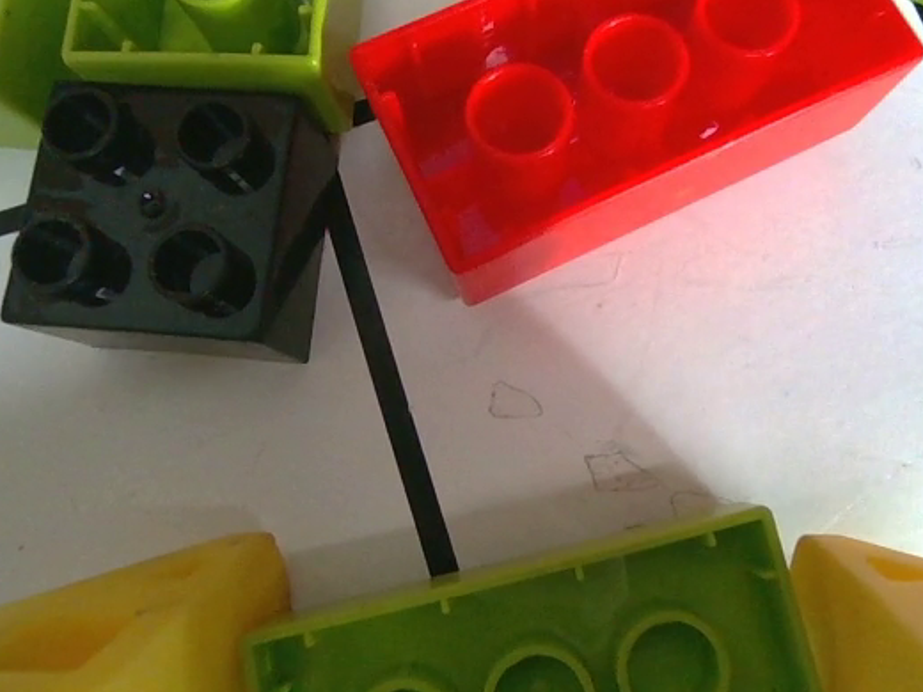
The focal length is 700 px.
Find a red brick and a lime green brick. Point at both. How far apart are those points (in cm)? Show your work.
Red brick: pixel (634, 84), depth ≈ 8.8 cm
Lime green brick: pixel (528, 675), depth ≈ 8.3 cm
Offset in the image plane ≈ 7.3 cm
Depth offset = 8.8 − 8.3 = 0.5 cm
Distance = √(offset in the image plane² + depth offset²) = √(7.3² + 0.5²) = 7.3 cm
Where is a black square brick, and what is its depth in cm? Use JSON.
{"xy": [164, 226], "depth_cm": 8.4}
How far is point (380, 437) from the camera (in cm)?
9.8
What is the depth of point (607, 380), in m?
0.10
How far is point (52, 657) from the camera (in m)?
0.07
